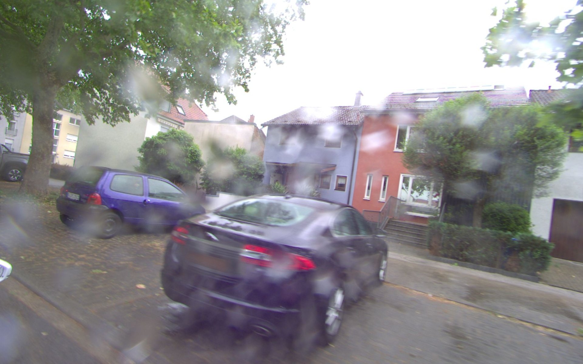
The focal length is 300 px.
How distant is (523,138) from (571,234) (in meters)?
5.24

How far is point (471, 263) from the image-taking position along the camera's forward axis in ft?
29.4

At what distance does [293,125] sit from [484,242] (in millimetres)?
13111

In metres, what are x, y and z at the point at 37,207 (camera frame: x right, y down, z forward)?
(-7.46, 0.48, 8.74)

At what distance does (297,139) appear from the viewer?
20.0 metres

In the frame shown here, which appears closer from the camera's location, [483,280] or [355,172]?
[483,280]

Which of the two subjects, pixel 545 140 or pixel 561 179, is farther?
pixel 561 179

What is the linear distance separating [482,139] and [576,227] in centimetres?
561

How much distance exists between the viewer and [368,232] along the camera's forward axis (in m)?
4.96

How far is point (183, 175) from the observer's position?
66.2ft

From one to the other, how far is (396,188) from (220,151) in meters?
11.6

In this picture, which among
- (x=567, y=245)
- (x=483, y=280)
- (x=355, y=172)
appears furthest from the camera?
(x=355, y=172)

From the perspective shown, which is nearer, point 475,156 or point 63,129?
point 475,156

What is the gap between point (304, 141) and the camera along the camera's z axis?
64.8 feet

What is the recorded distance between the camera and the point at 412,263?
8456 millimetres

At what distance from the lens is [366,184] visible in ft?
57.2

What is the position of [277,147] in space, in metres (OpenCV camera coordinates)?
(-1.03, -2.86, 20.81)

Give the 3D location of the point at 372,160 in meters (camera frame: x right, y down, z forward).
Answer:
(4.58, -1.66, 17.32)

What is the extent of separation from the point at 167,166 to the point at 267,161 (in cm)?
659

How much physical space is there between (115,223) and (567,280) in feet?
39.9

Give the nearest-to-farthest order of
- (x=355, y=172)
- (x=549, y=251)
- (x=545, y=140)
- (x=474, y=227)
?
(x=549, y=251) < (x=545, y=140) < (x=474, y=227) < (x=355, y=172)

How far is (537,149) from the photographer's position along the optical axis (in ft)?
30.7

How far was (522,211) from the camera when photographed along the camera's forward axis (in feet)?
35.1
